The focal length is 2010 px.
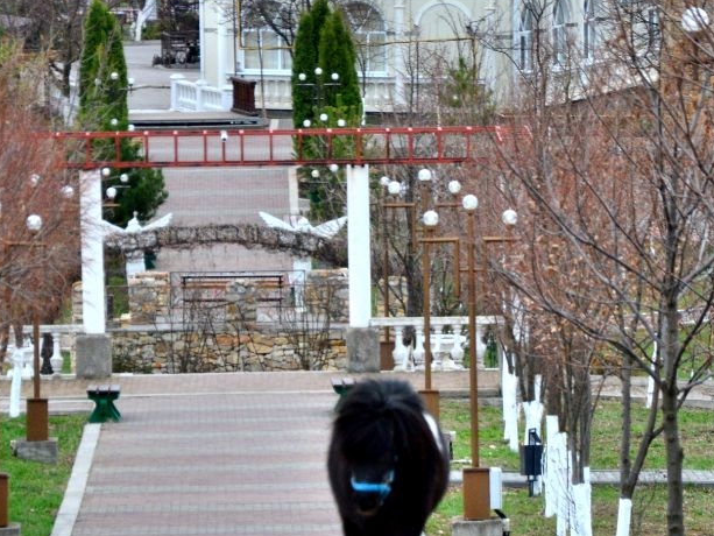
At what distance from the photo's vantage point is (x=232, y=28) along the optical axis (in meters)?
62.1

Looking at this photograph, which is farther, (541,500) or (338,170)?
(338,170)

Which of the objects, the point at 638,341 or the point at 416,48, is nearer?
the point at 638,341

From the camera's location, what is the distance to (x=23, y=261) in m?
22.8

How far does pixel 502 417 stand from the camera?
108 ft

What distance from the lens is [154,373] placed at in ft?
125

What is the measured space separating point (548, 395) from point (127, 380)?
37.6 ft

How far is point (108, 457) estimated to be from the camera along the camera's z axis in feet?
90.9

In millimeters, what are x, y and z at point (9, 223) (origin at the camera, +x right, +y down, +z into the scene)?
(-3948, -510, 22815)

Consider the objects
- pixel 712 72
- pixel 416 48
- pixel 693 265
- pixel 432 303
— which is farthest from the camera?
pixel 416 48

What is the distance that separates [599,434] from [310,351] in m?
9.47

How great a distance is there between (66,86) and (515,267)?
30.4 metres

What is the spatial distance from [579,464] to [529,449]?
298 cm

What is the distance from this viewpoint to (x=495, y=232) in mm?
28493

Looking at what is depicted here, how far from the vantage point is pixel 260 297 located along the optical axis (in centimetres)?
4119

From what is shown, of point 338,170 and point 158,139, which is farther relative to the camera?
point 158,139

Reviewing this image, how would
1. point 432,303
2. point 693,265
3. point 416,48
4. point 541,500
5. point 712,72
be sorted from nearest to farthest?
point 712,72
point 693,265
point 541,500
point 432,303
point 416,48

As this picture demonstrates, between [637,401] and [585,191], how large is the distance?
13332 mm

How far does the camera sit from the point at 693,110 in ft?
58.8

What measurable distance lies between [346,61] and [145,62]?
2844cm

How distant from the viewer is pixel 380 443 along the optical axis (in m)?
11.3

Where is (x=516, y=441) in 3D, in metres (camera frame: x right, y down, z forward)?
(2.32, 2.52, 29.29)

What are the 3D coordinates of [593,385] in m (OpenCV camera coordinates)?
(4.13, 2.04, 35.10)
